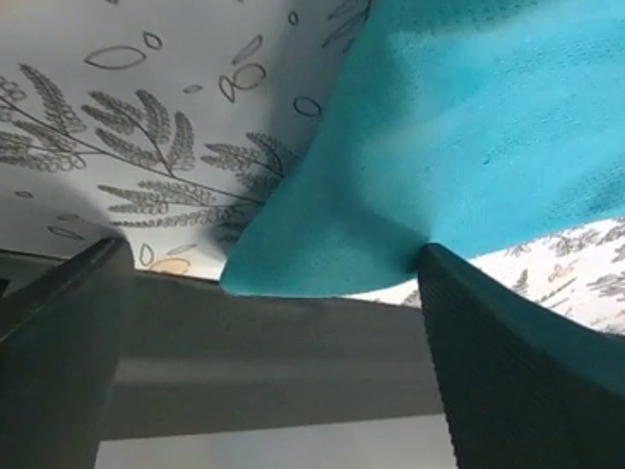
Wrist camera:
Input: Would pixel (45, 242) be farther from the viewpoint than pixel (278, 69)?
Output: yes
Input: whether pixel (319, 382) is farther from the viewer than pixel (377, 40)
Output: yes
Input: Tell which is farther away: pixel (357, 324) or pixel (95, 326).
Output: pixel (357, 324)
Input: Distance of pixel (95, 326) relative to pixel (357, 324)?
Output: about 5.5 in
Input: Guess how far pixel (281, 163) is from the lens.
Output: about 5.5 in
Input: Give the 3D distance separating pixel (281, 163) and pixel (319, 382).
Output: about 7.1 in
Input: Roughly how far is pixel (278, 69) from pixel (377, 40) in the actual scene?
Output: about 0.8 in
